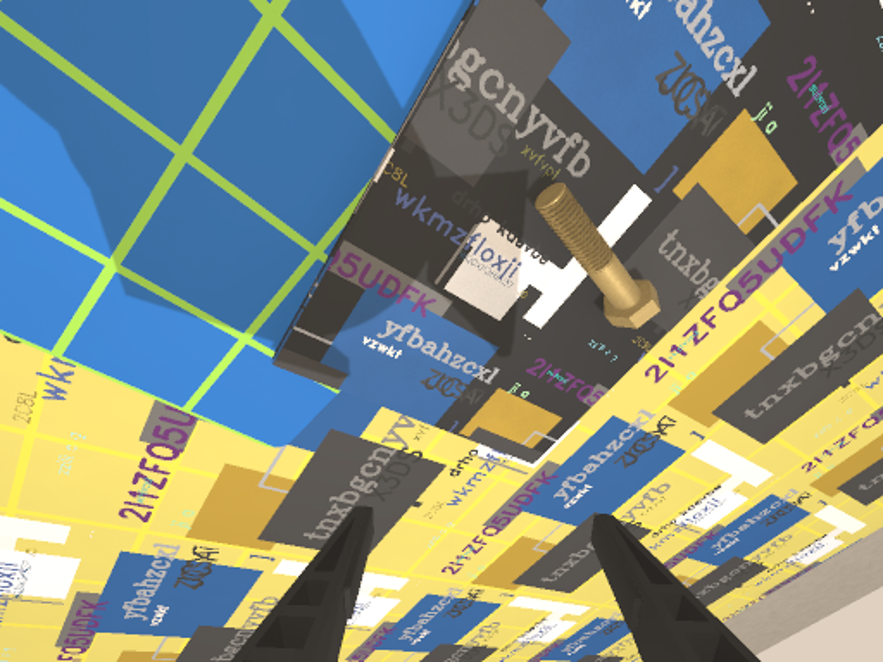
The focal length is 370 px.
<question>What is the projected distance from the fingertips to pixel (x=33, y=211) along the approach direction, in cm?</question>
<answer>3.0 cm.</answer>
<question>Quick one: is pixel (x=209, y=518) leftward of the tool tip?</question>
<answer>Yes.</answer>
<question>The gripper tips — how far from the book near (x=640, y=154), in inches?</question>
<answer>5.3 in.</answer>
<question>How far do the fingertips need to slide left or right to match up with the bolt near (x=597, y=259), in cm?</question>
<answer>Right by 4.3 cm.</answer>
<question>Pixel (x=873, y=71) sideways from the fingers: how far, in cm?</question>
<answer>Right by 13.9 cm.</answer>
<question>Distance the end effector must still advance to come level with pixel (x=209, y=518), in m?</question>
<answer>0.077 m.</answer>
